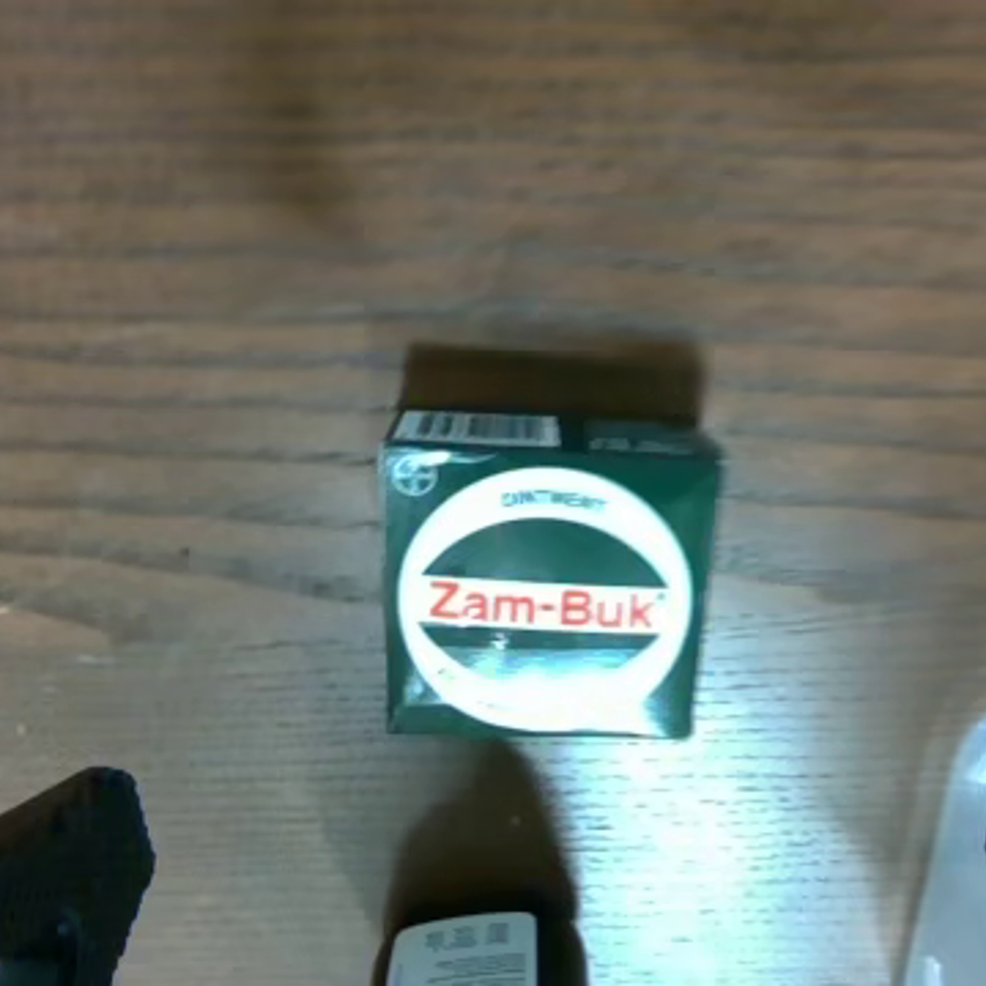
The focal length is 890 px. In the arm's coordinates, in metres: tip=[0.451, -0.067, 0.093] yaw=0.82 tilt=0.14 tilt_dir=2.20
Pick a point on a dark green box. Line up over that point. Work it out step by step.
Dark green box: at (549, 508)
Spot straight below the gripper: (532, 552)
Offset right in the picture ≈ 0.002 m
Offset up in the picture ≈ 0.009 m
Picture right, in the arm's axes = (cos(yaw), sin(yaw)) = (cos(0.82), sin(0.82)) = (0.682, 0.731)
Picture up, in the arm's axes = (-sin(yaw), cos(yaw)) = (-0.731, 0.682)
Move = offset right × picture right + offset up × picture up = 0.002 × (0.682, 0.731) + 0.009 × (-0.731, 0.682) = (-0.005, 0.008) m
Target = tip + move = (0.451, -0.067) + (-0.005, 0.008) = (0.446, -0.059) m
Length of the move = √((-0.005)² + 0.008²) = 0.009 m
Lined up before the move (within 0.02 m)? 0.009 < 0.02, so yes
